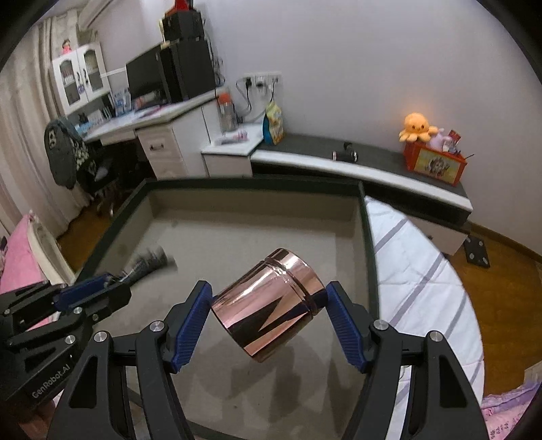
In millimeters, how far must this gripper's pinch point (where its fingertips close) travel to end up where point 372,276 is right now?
75

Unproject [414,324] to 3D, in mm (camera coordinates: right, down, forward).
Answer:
(138, 86, 144)

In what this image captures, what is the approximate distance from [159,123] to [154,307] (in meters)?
0.994

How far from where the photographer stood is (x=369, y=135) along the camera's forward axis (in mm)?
990

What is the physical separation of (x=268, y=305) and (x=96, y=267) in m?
0.214

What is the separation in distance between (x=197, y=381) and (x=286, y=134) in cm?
127.8

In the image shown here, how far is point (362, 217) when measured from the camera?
0.182 meters

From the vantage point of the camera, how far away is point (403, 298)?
164 mm

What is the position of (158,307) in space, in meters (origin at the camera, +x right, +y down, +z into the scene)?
(-0.112, 0.078, 0.185)

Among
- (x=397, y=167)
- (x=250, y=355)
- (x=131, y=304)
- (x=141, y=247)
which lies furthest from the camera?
(x=397, y=167)

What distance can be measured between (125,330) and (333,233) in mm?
255

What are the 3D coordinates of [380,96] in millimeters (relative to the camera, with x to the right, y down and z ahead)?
(592, -709, 800)

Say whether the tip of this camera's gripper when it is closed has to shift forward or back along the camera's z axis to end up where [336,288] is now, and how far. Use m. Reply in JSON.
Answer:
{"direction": "back", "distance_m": 0.030}

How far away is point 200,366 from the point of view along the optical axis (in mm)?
145

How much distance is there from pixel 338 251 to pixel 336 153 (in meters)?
0.839

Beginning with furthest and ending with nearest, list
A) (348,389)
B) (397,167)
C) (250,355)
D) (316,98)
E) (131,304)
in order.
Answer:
1. (316,98)
2. (397,167)
3. (131,304)
4. (348,389)
5. (250,355)

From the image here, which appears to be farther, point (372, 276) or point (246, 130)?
point (246, 130)

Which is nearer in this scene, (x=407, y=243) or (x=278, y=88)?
(x=407, y=243)

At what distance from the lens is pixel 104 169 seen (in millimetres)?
1247

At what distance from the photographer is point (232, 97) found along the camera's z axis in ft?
3.686

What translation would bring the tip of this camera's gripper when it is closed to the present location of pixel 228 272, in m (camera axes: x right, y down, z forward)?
(-0.040, 0.005, 0.079)

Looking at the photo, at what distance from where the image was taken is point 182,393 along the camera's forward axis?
12.6cm

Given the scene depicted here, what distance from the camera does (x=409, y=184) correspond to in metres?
0.763

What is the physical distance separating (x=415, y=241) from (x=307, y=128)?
1118mm

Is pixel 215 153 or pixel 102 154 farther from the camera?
pixel 102 154

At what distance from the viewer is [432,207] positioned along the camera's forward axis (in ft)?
2.432

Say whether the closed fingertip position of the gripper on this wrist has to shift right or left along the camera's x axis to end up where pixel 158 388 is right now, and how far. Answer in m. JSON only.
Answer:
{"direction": "left", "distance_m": 0.033}
